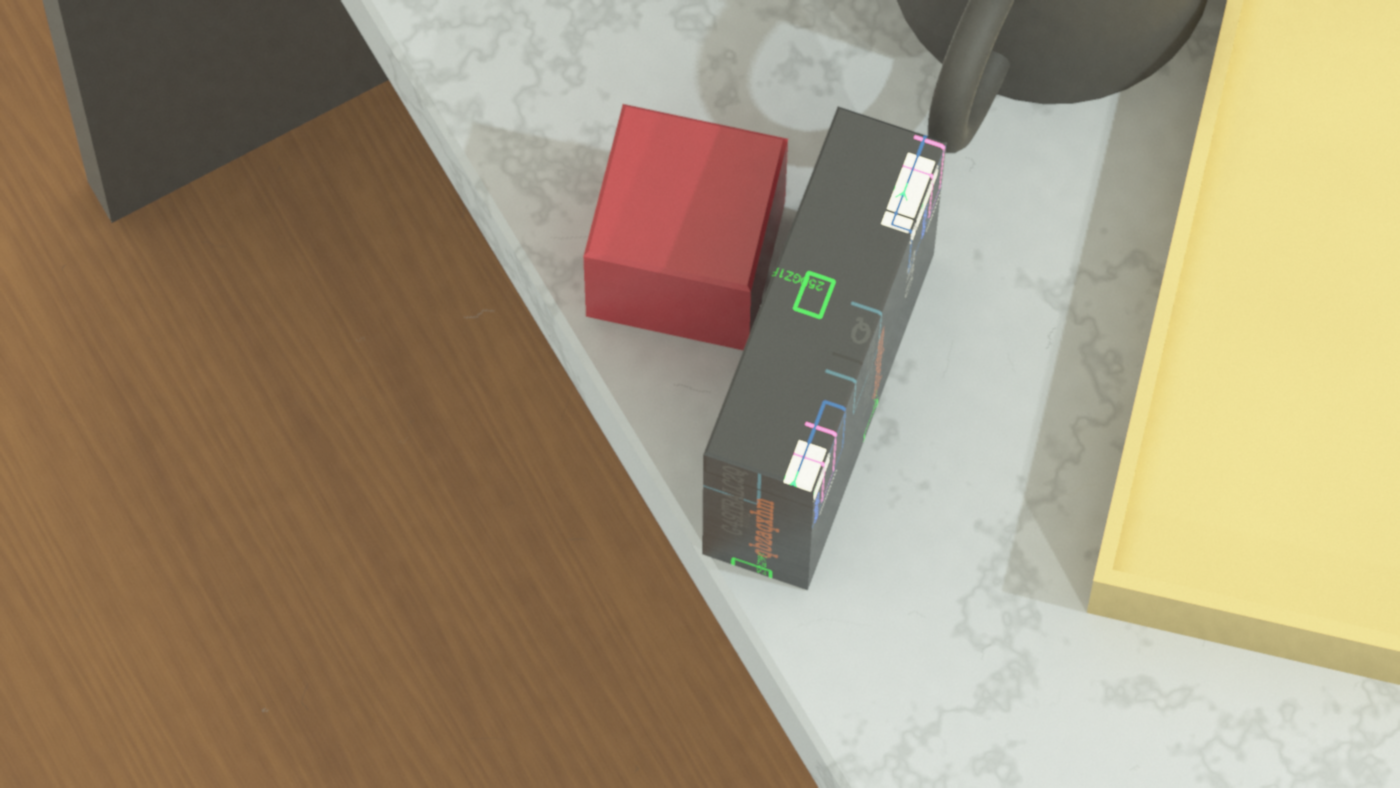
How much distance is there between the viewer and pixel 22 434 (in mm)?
2126

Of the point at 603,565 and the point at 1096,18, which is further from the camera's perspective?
the point at 603,565

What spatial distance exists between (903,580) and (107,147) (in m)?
0.76

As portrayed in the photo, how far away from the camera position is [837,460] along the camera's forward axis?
1363mm

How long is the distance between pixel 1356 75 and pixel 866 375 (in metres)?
0.17

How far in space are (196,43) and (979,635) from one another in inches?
28.87

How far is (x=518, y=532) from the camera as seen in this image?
2112mm

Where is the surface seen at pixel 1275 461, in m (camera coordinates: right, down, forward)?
(0.144, 0.017, 1.410)

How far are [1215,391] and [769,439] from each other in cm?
13.9

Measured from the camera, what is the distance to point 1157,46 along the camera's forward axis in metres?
1.44

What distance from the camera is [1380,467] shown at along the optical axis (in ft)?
4.63

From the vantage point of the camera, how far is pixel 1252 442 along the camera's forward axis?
1.41 meters

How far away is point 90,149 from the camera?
2.10 meters

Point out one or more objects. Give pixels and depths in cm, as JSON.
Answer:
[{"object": "box", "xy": [821, 348], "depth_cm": 134.6}]

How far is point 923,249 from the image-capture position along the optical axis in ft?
4.59

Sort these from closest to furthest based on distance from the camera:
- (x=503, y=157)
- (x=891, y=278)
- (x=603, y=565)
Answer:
(x=891, y=278)
(x=503, y=157)
(x=603, y=565)

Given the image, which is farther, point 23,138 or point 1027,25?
point 23,138

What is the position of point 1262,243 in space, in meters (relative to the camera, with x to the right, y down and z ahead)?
(0.143, -0.038, 1.432)
